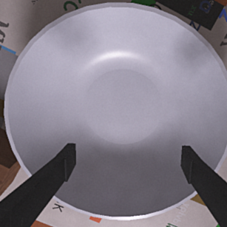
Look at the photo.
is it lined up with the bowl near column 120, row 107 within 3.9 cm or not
Yes
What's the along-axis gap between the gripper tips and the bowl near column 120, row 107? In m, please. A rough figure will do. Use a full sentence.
Moving straight along its axis, the tool tip reaches the level of the bowl near column 120, row 107 after 0.06 m.
